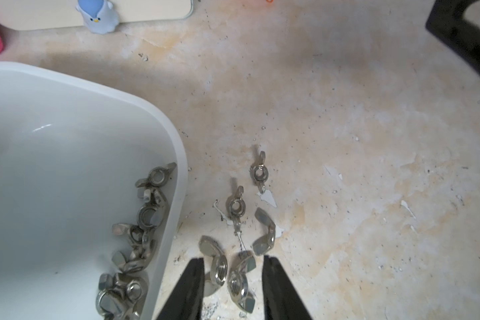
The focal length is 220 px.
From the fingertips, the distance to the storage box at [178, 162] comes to 6.9 cm.
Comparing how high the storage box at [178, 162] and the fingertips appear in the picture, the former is higher.
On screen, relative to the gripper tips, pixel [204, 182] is higher.
